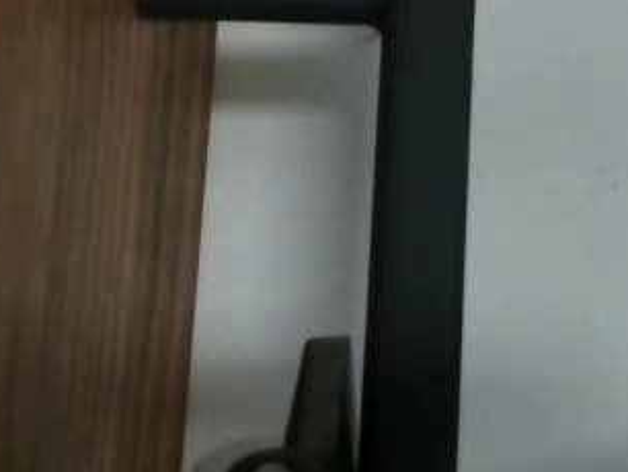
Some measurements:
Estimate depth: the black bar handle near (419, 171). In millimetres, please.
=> Roughly 176 millimetres.
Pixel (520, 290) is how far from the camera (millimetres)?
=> Roughly 247 millimetres from the viewpoint.
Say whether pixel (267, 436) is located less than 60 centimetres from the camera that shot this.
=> Yes.
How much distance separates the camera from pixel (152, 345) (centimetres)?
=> I'd say 22.1 centimetres.
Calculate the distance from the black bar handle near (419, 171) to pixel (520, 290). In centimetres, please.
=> My estimate is 7.8 centimetres.
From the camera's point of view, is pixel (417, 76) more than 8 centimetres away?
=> Yes.
